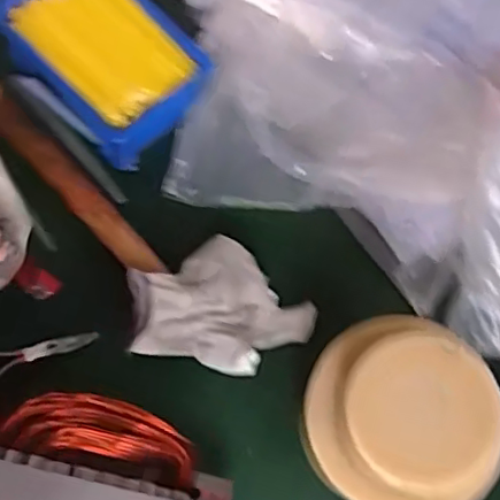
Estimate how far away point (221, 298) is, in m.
0.455
